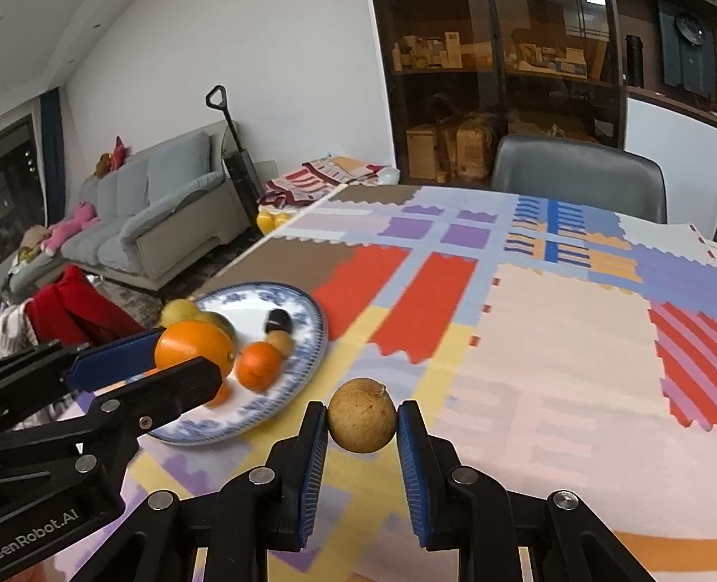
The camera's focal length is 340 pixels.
I need the actual distance from the small tan round fruit at column 362, row 414 to the sofa at column 162, row 204, not the on-screen one.
=> 190.4cm.
Please determine how far apart the surface at column 354, row 419 and the plate at column 314, row 320 are.
=> 21.9cm.
how far is it the surface at column 122, row 267 to the surface at column 415, row 307
=> 202.4cm.
Tell which is farther away: the sofa at column 162, row 204 or the plate at column 314, row 320.
=> The sofa.
Now determine: the small tan round fruit at column 362, row 414 or the surface at column 415, row 307, which is farther from the camera?
=> The surface at column 415, row 307.
Depth reading at the surface at column 573, row 177?
=> 53.3cm.
